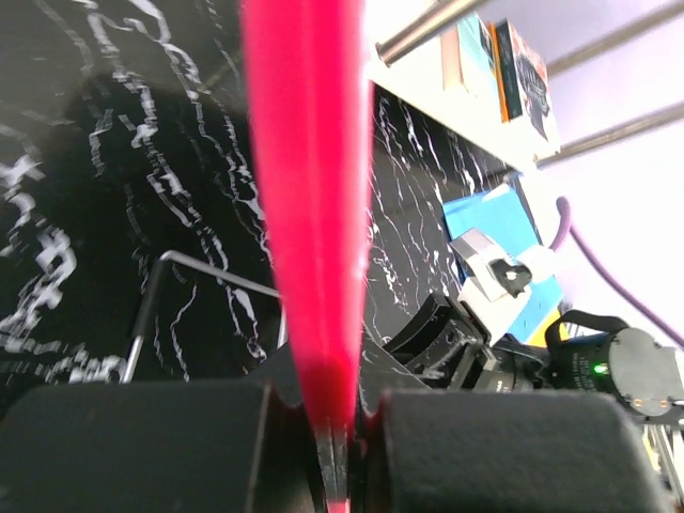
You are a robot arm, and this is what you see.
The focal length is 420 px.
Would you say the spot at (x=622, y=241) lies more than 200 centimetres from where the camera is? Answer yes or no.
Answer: no
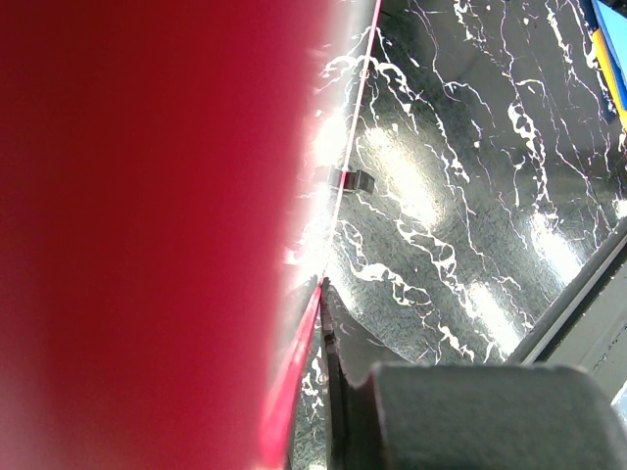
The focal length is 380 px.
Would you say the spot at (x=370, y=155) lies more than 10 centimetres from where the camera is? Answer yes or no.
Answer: yes
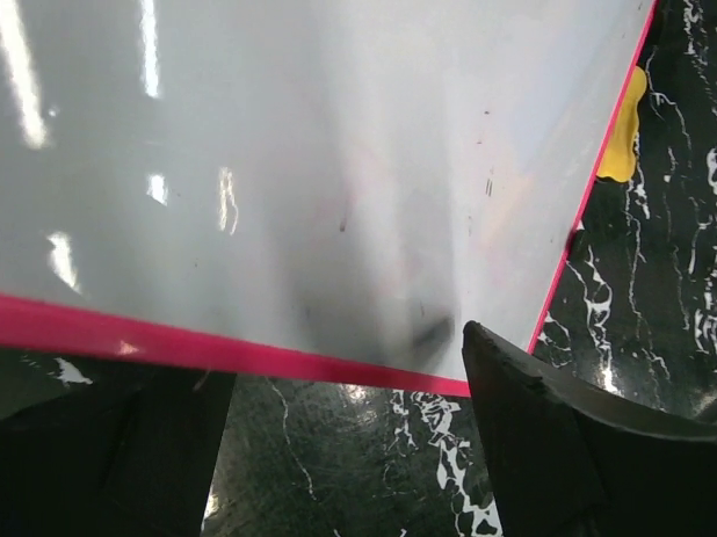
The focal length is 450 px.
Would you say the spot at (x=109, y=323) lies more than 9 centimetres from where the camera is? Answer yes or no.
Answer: no
